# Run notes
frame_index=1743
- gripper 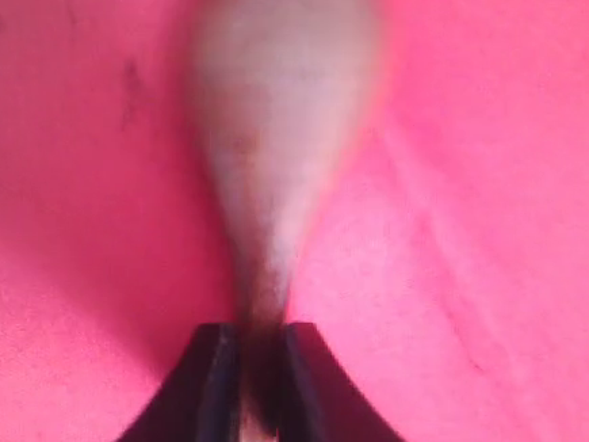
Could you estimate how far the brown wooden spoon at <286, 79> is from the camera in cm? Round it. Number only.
12
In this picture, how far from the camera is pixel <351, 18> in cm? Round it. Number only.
13
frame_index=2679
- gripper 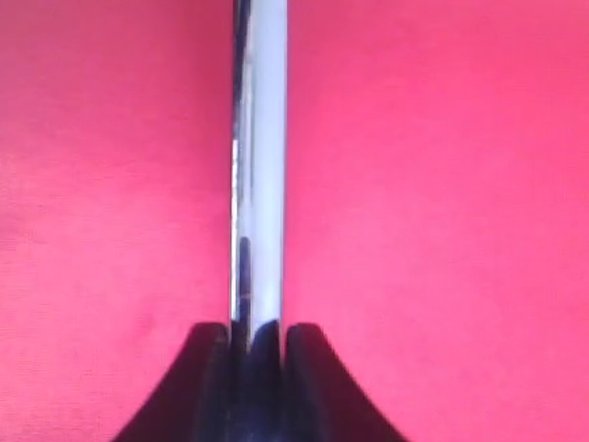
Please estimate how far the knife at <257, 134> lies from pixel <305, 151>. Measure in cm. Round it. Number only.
5
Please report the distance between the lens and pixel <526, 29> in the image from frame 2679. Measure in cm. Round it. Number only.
16
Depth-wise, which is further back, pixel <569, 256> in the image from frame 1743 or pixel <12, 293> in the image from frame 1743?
pixel <569, 256> in the image from frame 1743
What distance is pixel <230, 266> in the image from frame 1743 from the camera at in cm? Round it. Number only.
13
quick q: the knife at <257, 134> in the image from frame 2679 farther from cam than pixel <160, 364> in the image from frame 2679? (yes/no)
no
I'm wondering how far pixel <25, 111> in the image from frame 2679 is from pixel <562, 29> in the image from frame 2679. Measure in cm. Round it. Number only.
13
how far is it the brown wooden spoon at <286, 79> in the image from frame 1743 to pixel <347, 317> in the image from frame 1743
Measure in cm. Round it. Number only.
5
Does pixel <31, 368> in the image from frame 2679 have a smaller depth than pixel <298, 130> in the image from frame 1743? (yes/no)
no
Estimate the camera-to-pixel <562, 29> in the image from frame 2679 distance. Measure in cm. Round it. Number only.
16
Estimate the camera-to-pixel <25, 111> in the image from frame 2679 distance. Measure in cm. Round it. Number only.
15
